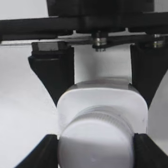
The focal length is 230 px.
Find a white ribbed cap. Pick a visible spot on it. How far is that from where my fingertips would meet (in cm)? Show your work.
Where the fingertips would meet: at (96, 152), depth ≈ 12.1 cm
White ribbed cap: at (95, 161), depth ≈ 11.2 cm
Ahead = object depth - fingertip depth = 11.2 - 12.1 = -0.9 cm
Right of the fingertips ≈ -0.1 cm
Down from the fingertips ≈ 0.2 cm
Straight-line distance = √(ahead² + right² + down²) = √((-0.9)² + (-0.1)² + 0.2²) = 0.9 cm
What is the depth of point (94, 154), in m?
0.112
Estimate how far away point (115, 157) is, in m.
0.110
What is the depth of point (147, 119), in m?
0.145
